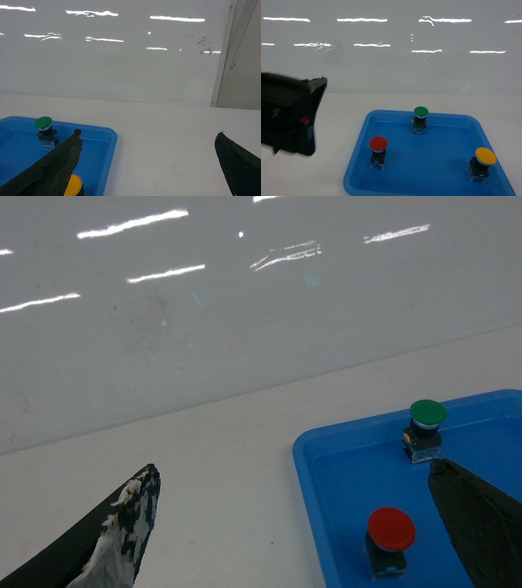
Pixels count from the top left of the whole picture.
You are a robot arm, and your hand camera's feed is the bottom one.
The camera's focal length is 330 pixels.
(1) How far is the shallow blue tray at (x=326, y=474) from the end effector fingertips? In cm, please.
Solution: My estimate: 31.8 centimeters.
